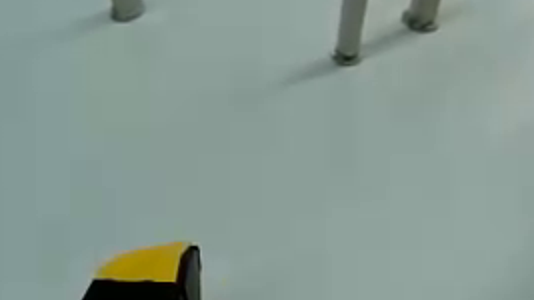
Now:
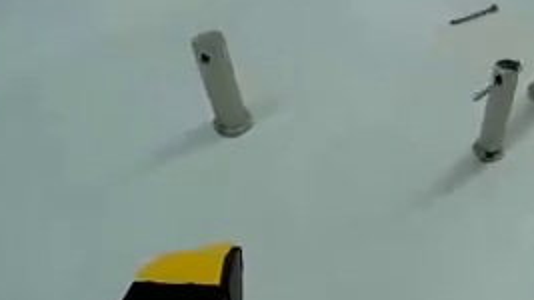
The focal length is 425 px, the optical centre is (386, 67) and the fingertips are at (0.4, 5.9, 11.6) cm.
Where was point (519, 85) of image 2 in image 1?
out of view
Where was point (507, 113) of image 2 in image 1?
[361, 16]
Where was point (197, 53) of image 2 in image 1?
out of view
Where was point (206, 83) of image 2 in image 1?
out of view
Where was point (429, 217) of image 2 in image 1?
[272, 102]
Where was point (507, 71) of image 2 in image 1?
out of view
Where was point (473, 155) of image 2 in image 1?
[330, 58]
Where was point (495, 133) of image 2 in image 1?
[350, 36]
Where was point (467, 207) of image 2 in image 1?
[311, 99]
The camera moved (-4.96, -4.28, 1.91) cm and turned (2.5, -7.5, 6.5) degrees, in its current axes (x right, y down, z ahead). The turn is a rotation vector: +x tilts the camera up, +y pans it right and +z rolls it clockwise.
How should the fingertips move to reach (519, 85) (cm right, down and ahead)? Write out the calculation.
Same point in image 1: out of view, so can't triangulate
Depth ≈ 28.7 cm
Right of the camera ≈ 9.3 cm
Down from the camera ≈ 1.2 cm
Offset = (right, down, depth) − fingertips = (9.3, 1.2, 28.7) − (0.4, 5.9, 11.6) = (8.9, -4.7, 17.1) cm
Would the fingertips close on that exact spot? no
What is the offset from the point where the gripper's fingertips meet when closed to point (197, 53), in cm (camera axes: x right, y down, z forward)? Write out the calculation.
Same point in image 1: out of view, so can't triangulate
Depth ≈ 21.1 cm
Right of the camera ≈ -10.1 cm
Down from the camera ≈ -0.8 cm
Offset = (right, down, depth) − fingertips = (-10.1, -0.8, 21.1) − (0.4, 5.9, 11.6) = (-10.5, -6.7, 9.5) cm
Would the fingertips close on that exact spot? no
